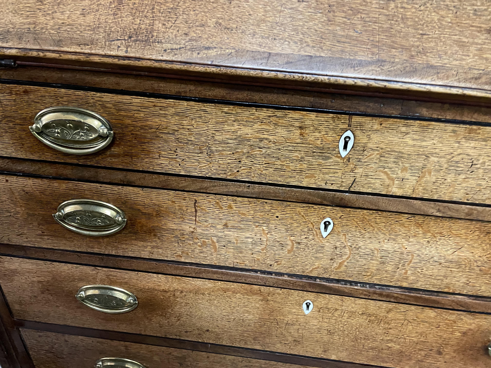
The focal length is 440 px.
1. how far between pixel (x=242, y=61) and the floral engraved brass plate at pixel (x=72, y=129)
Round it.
20 cm.
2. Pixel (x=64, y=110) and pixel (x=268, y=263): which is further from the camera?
Pixel (x=268, y=263).
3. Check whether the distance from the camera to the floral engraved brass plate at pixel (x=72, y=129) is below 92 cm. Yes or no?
Yes.
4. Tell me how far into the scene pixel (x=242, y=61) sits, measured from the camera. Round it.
45 cm.
